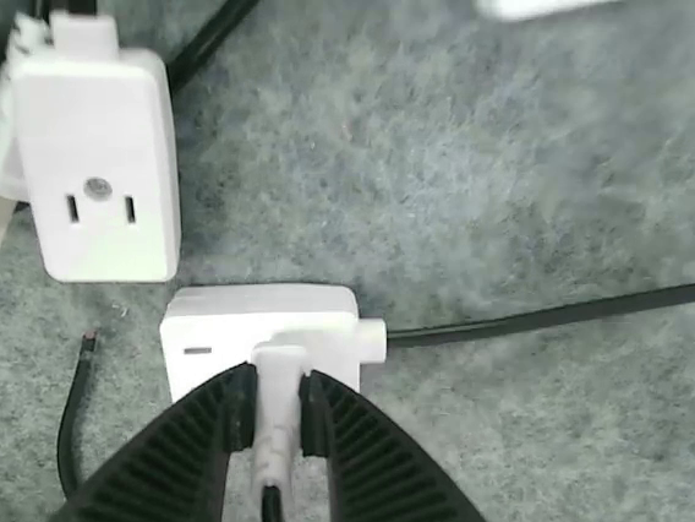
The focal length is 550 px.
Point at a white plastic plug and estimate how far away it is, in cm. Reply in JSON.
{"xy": [92, 98], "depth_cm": 10.9}
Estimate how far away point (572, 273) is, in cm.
14.8
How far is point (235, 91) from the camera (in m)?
0.132
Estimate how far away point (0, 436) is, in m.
0.170
